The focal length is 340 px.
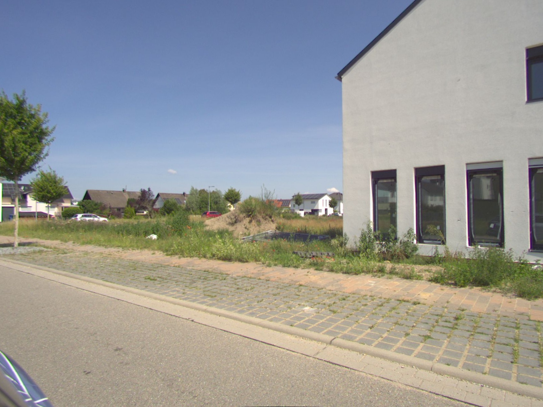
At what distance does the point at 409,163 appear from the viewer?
1019 centimetres

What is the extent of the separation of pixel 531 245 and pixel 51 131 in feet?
53.1

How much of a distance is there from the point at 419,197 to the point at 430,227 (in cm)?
94

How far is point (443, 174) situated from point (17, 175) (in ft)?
48.7

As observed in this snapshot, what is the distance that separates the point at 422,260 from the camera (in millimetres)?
9092

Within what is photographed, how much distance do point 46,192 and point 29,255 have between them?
1259 inches

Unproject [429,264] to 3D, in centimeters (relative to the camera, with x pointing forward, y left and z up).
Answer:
(903, -429, -160)

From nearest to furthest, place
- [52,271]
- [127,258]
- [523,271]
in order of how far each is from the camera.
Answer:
[523,271]
[52,271]
[127,258]

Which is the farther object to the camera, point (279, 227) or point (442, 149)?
point (279, 227)

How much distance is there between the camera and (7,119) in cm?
1239

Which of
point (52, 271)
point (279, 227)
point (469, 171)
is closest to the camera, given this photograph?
point (52, 271)

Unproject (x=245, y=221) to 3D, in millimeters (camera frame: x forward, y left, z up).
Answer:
(17073, 1292, -905)

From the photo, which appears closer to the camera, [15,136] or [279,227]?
[15,136]

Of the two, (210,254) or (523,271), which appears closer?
(523,271)

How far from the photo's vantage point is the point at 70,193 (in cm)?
4083

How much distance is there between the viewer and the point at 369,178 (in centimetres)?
1098

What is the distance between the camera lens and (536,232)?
836 centimetres

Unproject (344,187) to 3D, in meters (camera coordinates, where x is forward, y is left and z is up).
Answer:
(11.54, -2.53, 0.54)

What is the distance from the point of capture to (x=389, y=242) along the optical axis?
10049mm

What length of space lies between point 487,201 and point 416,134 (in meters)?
2.69

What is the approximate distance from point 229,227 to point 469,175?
11259mm

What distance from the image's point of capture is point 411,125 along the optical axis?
10154mm

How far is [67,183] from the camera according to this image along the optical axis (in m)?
40.4
